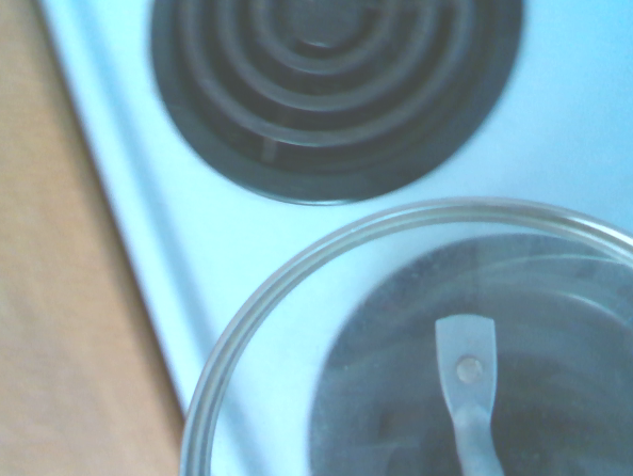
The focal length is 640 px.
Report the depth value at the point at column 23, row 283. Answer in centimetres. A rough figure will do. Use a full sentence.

Measured from the camera, the point at column 23, row 283 is 32 cm away.

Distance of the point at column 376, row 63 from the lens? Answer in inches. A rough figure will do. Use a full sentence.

The camera sees the point at column 376, row 63 at a depth of 12 in.

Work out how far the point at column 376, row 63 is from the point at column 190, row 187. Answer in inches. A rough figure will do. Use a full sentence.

The Euclidean distance from the point at column 376, row 63 to the point at column 190, row 187 measures 4 in.

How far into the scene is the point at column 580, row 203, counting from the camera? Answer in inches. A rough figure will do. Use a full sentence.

Measured from the camera, the point at column 580, row 203 is 12 in away.

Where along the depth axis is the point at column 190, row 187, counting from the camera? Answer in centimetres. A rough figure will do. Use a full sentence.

The point at column 190, row 187 appears at a camera distance of 33 cm.

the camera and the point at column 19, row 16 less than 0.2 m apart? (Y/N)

N.

